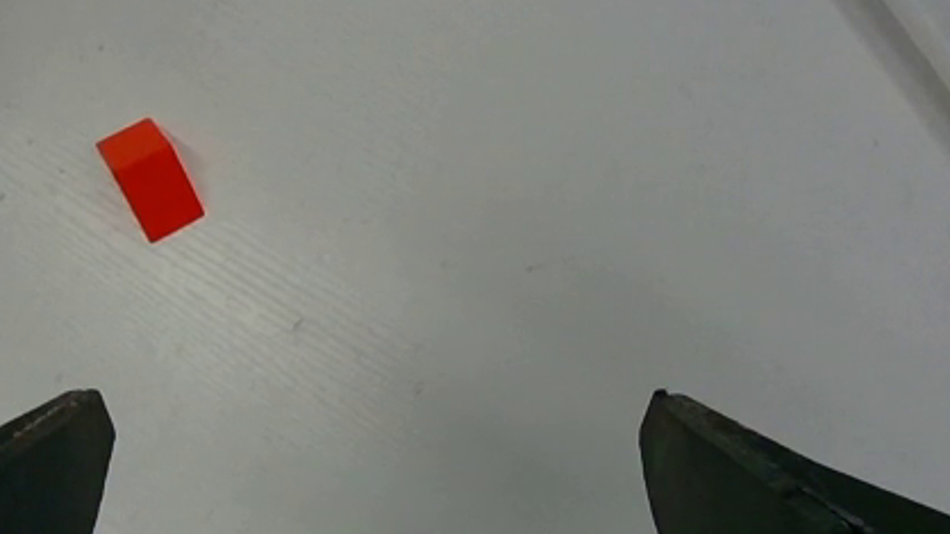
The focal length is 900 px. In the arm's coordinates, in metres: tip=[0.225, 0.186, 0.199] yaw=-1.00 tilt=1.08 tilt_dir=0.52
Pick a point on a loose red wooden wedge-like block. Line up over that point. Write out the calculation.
Loose red wooden wedge-like block: pixel (148, 178)
Spot straight below the gripper: (326, 457)
Offset right in the image ~ -0.070 m
Offset up in the image ~ 0.104 m
Image right, in the arm's axes = (cos(yaw), sin(yaw)) = (cos(-1.00), sin(-1.00)) = (0.540, -0.841)
Image up, in the arm's axes = (-sin(yaw), cos(yaw)) = (0.841, 0.540)
Move = offset right * image right + offset up * image up = -0.070 * (0.540, -0.841) + 0.104 * (0.841, 0.540) = (0.050, 0.115) m
Target = tip + move = (0.225, 0.186) + (0.050, 0.115) = (0.275, 0.301) m
Length of the move = sqrt(0.050**2 + 0.115**2) = 0.125 m
Lined up to begin with (within 0.02 m)? 0.125 >= 0.02, so no
